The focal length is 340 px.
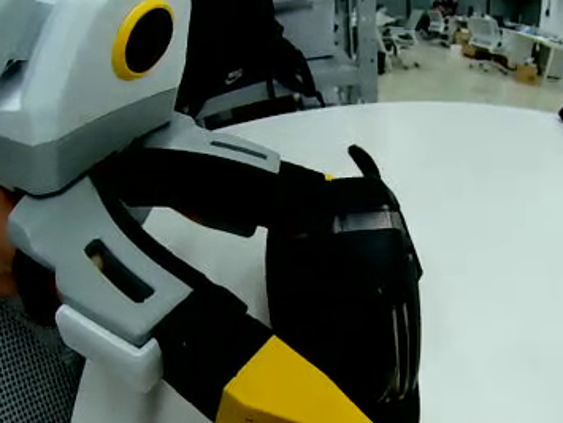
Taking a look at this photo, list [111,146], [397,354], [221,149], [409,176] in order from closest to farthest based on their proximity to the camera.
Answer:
[397,354] < [111,146] < [221,149] < [409,176]

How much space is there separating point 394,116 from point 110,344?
1.315 ft

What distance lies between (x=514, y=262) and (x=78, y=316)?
8.60 inches

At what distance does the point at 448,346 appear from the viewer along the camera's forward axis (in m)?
0.138

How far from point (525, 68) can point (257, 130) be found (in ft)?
11.671

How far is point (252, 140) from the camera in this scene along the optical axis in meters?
0.419

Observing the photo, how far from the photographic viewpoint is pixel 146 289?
9.1cm

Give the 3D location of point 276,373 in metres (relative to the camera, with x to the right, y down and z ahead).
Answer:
(-0.003, 0.042, 0.081)

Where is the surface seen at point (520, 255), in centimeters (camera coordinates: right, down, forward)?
(14.8, 2.1, 17.0)

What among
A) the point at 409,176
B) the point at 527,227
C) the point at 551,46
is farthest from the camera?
the point at 551,46

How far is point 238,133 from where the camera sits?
45.9 centimetres

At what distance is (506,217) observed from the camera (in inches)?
7.88

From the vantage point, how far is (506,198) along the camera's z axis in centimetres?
21.7

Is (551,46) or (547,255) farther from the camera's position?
(551,46)

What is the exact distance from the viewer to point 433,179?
25.6 cm

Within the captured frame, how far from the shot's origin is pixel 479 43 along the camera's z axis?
299.9 centimetres

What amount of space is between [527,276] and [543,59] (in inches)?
154.37

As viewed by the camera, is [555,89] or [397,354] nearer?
[397,354]

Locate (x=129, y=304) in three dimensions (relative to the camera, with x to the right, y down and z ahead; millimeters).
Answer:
(-44, 23, 85)

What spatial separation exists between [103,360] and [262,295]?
4.99 inches

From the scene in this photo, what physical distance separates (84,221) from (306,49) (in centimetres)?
117.4

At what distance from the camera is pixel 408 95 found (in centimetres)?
232.6

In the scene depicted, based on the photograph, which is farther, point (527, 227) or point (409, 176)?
point (409, 176)
